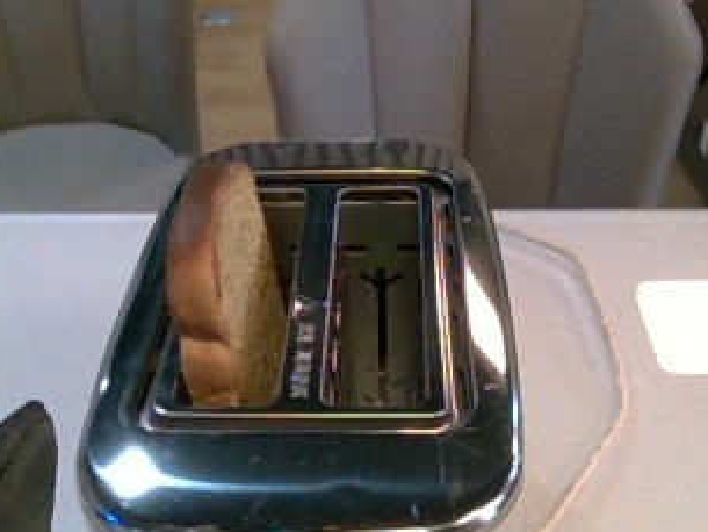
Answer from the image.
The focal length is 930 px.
1. What is the distance between the camera and the surface at x=449, y=193 in m?
0.428
2. Could you estimate how far the surface at x=637, y=33 is from the camera in m?
1.035
3. Depth comparison between the surface at x=363, y=291 and the surface at x=179, y=361: which is farther?
surface at x=363, y=291
4. At what distance from the camera does the surface at x=602, y=112 appear in m?
1.094
5. Please tell me the depth of the surface at x=300, y=98 as seen from the camera. In m, please.
1.040
6. the depth at the surface at x=451, y=437 in m?
0.301
7. So how far is the surface at x=363, y=291 from the surface at x=300, y=98 in m?
0.615
